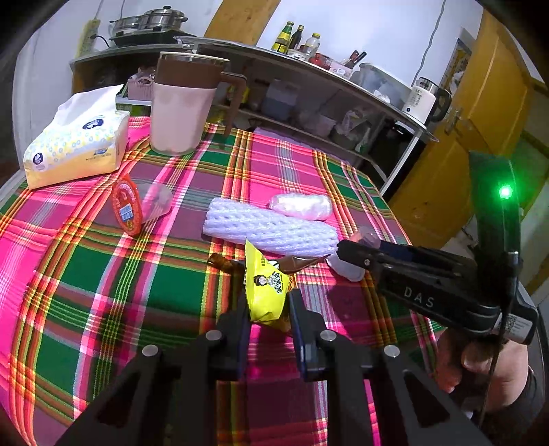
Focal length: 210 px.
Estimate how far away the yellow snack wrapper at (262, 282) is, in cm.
12.3
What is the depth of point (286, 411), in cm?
9.7
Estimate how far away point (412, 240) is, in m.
1.225
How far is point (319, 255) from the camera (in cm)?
18.1
